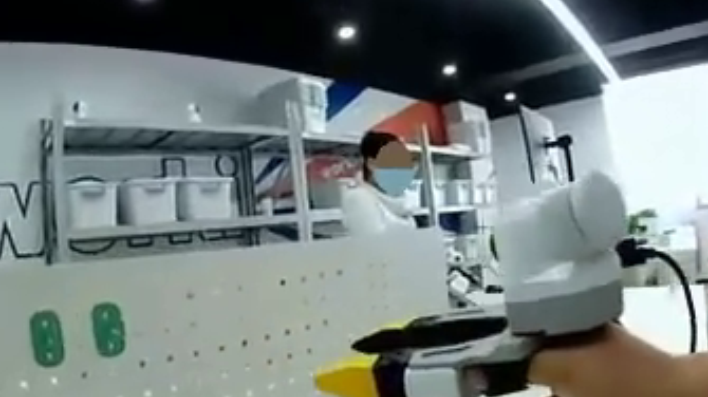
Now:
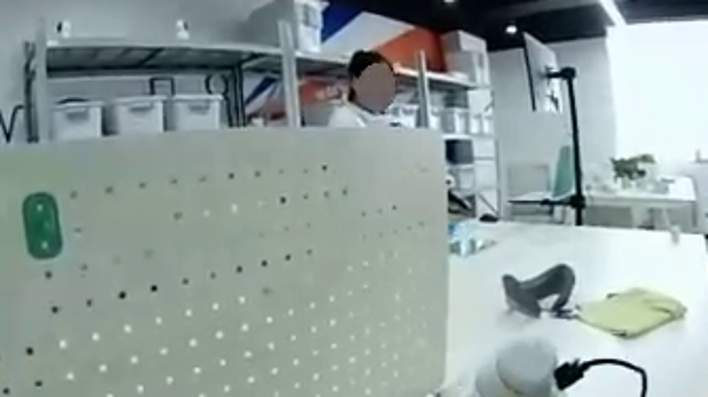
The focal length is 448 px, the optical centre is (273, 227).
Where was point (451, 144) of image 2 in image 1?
[456, 217]
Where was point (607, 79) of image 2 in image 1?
[606, 136]
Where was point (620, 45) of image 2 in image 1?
[616, 101]
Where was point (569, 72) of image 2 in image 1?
[566, 140]
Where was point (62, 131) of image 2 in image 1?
[79, 209]
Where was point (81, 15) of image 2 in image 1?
[95, 94]
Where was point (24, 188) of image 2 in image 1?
[93, 300]
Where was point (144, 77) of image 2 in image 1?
[156, 157]
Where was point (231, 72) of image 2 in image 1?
[240, 153]
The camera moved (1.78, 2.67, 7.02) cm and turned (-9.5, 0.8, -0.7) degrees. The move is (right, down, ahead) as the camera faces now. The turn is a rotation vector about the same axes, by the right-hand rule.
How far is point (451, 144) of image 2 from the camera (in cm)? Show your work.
In image 1: (456, 217)
Lens distortion: too large to triangulate
Depth ≈ 422.8 cm
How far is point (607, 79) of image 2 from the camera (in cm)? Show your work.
In image 1: (606, 136)
Lens distortion: too large to triangulate
Depth ≈ 432.8 cm
